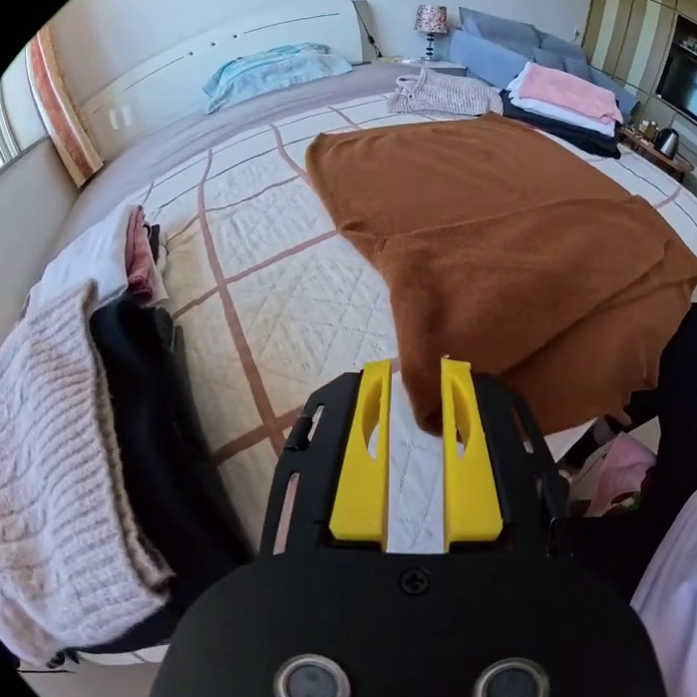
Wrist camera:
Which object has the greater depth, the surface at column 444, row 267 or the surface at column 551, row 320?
surface at column 444, row 267
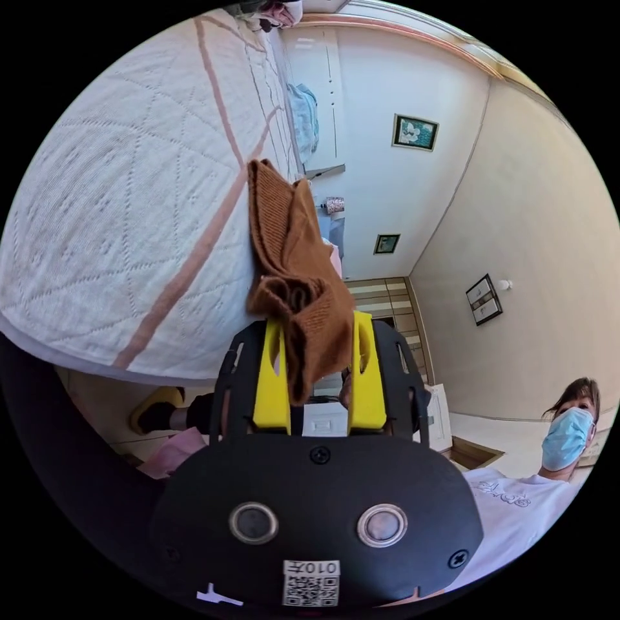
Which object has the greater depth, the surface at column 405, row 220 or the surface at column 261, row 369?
surface at column 405, row 220
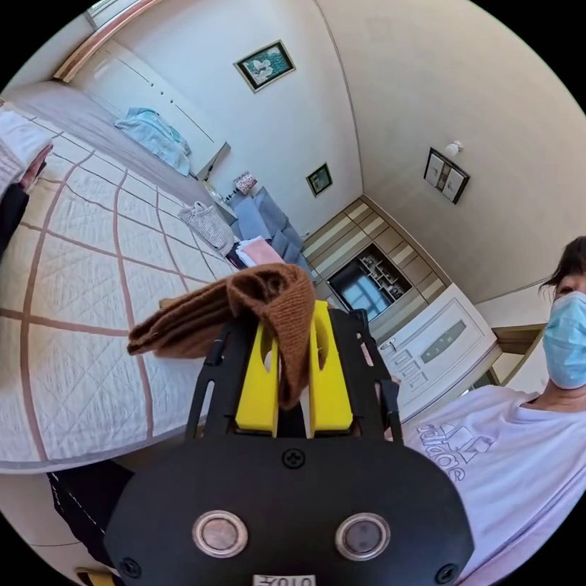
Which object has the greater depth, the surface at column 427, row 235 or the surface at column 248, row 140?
surface at column 427, row 235
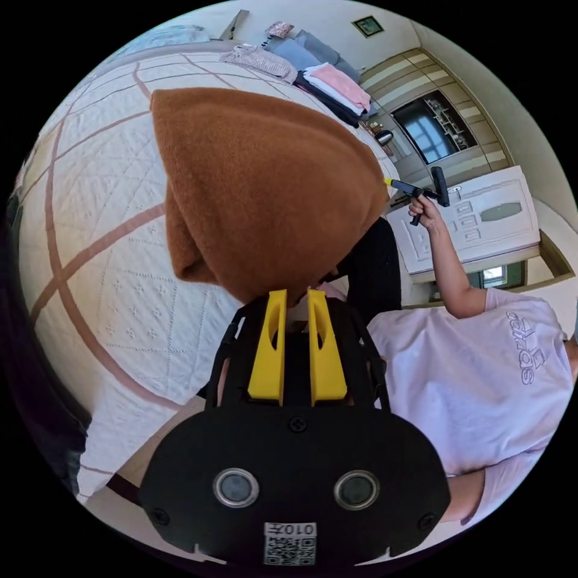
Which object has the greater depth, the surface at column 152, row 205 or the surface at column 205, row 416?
surface at column 152, row 205
